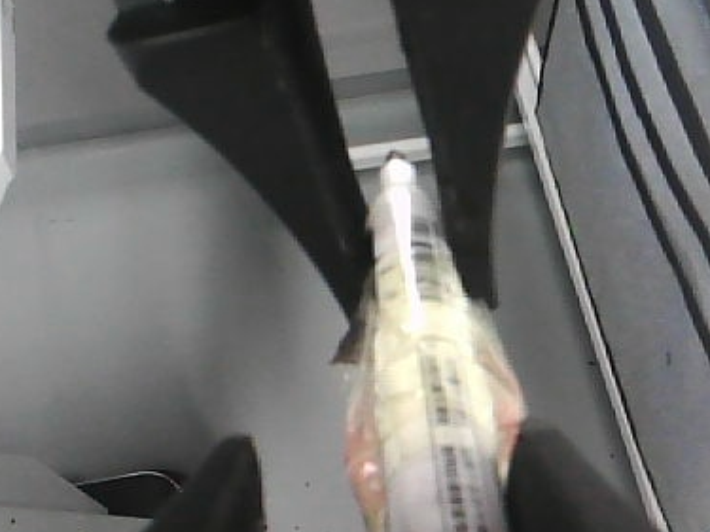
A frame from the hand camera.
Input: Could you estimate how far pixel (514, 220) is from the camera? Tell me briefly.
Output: Pixel (514, 220) is at a depth of 1.248 metres.
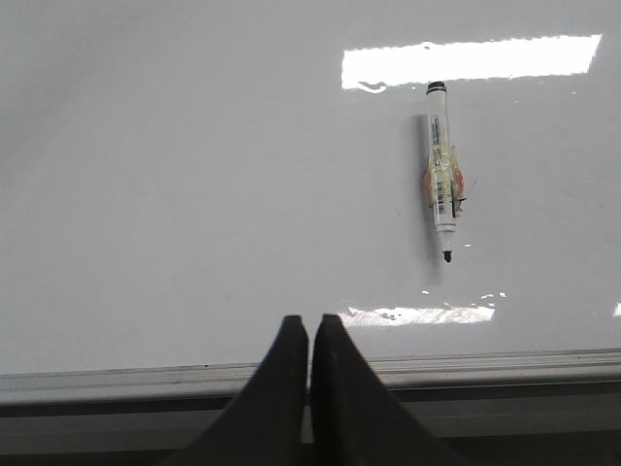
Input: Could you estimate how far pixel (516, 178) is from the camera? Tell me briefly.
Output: Pixel (516, 178) is at a depth of 0.372 metres.
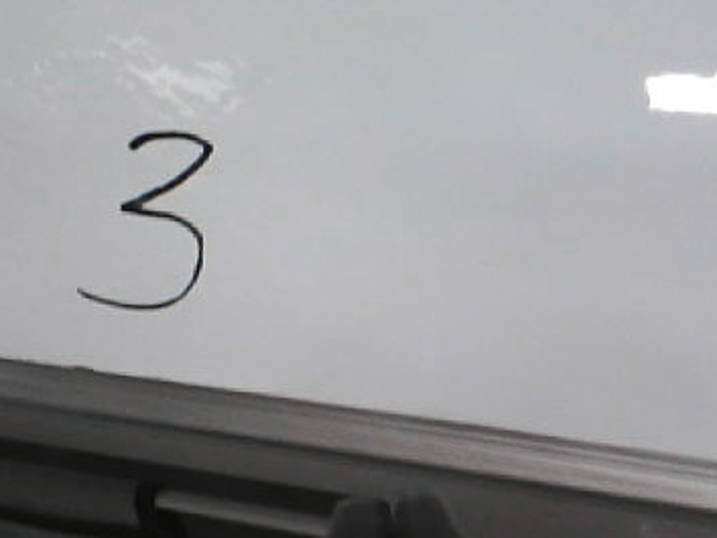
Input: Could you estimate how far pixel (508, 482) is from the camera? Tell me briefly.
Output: Pixel (508, 482) is at a depth of 0.367 metres.
